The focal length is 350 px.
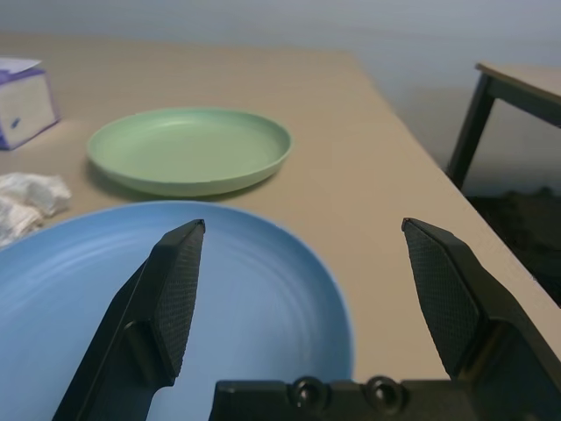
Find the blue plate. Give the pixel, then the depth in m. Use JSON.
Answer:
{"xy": [262, 307], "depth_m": 0.204}

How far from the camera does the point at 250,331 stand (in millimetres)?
189

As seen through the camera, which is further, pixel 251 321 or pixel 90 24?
pixel 90 24

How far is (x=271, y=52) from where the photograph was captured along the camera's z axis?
3.028 feet

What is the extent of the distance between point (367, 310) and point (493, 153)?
125.9 centimetres

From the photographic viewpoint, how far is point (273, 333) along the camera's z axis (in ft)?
0.619

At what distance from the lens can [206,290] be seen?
0.695 feet

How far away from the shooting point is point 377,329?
0.195 m

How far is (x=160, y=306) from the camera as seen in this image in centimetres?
8.3

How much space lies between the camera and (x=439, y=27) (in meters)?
1.010

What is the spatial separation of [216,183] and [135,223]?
69 millimetres

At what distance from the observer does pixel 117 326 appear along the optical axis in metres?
0.076

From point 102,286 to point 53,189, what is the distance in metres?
0.105

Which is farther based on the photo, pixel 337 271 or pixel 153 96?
pixel 153 96

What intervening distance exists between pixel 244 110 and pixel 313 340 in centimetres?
39.7

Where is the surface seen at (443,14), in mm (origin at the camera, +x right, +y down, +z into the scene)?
(495, -570, 993)

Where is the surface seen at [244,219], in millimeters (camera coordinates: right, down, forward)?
(-21, 7, 250)

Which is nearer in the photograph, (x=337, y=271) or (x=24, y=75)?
(x=337, y=271)
